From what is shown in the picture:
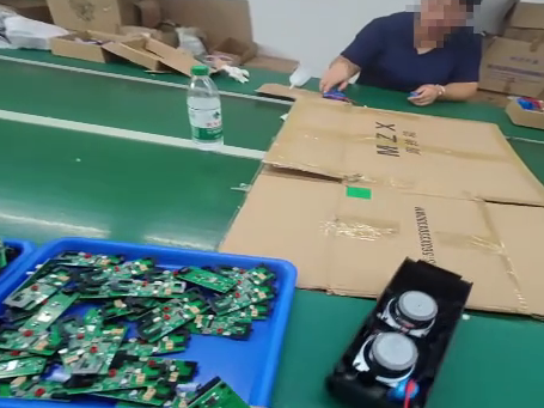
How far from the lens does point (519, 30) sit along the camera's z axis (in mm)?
2360

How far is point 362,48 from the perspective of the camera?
1457mm

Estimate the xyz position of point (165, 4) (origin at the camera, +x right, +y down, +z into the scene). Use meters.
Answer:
(-0.767, -1.979, 2.981)

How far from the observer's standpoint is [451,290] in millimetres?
454

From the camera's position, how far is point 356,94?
4.923 ft

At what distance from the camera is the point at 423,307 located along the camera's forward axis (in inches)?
17.52

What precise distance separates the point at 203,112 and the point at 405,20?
1.01 metres

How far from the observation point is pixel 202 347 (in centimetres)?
46.0

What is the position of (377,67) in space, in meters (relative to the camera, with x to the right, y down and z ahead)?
(0.433, -0.741, 1.487)

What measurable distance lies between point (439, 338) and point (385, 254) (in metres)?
0.19

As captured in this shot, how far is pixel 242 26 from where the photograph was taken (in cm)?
304.4

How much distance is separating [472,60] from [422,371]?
1.44 m

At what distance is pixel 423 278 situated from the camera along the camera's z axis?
0.47 metres

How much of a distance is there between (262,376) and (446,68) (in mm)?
1485

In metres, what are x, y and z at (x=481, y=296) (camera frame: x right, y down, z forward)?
(0.305, 0.180, 0.511)

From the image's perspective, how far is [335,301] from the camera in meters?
0.52
